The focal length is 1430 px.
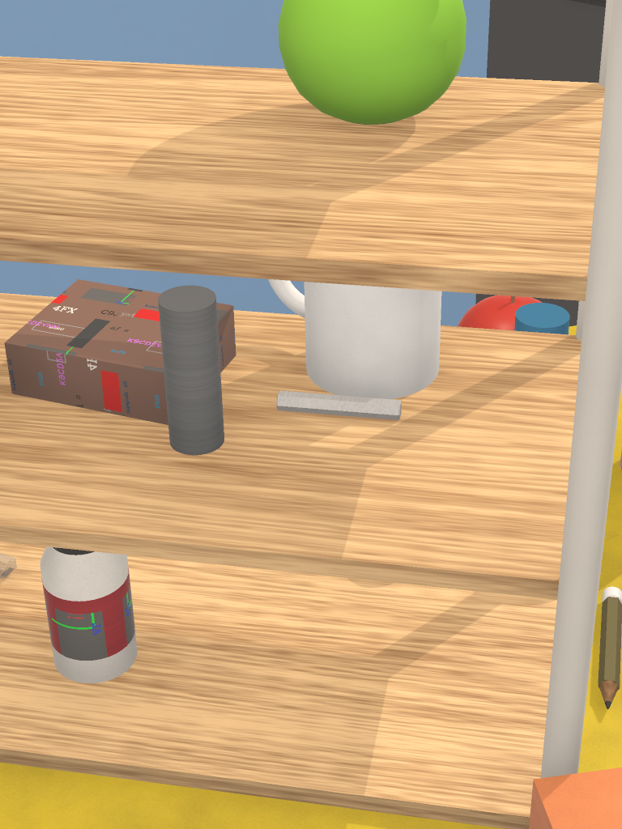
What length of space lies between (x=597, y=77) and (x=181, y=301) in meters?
3.101

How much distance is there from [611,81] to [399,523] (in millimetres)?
219

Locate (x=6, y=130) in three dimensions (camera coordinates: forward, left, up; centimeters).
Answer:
(62.8, 13.3, 12.4)

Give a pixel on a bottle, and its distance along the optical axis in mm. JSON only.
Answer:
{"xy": [89, 613], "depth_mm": 694}

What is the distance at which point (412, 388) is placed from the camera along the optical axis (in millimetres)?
690

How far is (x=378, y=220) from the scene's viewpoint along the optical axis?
541 millimetres

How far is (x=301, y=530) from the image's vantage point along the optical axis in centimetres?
59.9

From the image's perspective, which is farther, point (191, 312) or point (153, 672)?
point (153, 672)

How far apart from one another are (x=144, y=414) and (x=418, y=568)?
0.545 ft

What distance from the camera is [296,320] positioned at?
2.484ft

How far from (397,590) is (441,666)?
0.064 meters

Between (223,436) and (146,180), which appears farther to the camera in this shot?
(223,436)

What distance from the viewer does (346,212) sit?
0.547m

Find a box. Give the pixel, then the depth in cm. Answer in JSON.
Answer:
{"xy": [100, 351], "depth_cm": 67.2}

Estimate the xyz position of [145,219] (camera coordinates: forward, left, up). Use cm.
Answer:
(54.5, 6.3, 7.4)

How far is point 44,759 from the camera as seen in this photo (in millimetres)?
679

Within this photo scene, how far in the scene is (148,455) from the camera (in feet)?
2.133

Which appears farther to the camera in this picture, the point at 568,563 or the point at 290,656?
the point at 290,656

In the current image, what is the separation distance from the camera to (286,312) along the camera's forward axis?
138.5cm
